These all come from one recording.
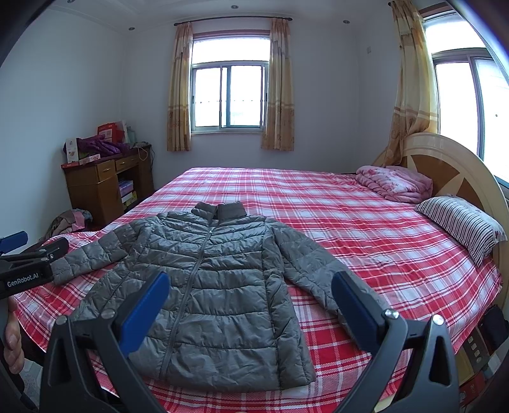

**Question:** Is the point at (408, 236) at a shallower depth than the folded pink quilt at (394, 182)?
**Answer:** Yes.

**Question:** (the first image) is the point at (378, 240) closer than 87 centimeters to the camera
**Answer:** Yes.

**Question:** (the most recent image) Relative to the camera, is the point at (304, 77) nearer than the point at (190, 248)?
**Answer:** No.

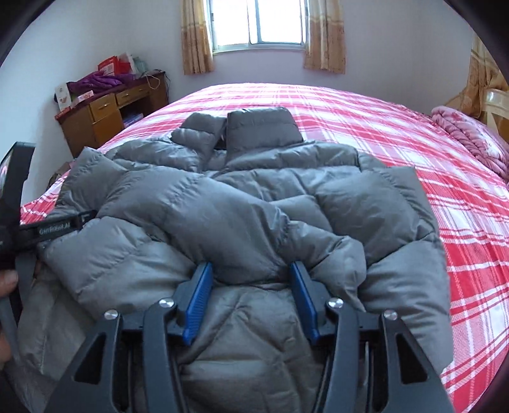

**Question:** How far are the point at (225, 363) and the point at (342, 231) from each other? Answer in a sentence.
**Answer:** My estimate is 10.6 centimeters.

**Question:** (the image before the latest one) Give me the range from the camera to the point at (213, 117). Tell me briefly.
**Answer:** Roughly 224.8 centimeters.

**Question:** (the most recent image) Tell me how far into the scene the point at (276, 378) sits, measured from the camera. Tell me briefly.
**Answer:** Around 5.9 centimeters.

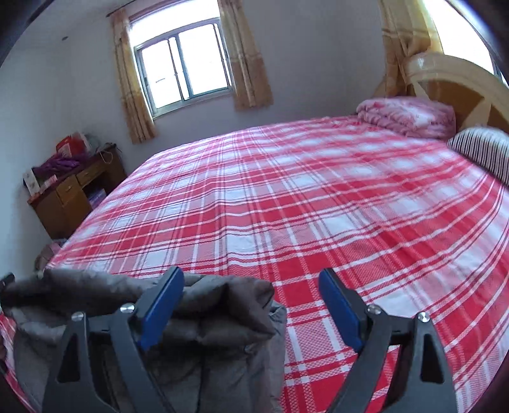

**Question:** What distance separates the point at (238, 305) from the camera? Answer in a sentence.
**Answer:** I'd estimate 13.4 centimeters.

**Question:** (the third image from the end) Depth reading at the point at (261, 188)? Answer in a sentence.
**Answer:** It's roughly 107.5 centimeters from the lens.

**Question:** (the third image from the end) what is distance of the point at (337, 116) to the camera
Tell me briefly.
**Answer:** Approximately 203.8 centimeters.

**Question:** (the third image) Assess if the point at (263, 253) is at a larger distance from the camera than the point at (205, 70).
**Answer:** No.

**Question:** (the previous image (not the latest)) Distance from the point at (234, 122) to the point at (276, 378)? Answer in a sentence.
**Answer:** I'd say 26.9 centimeters.

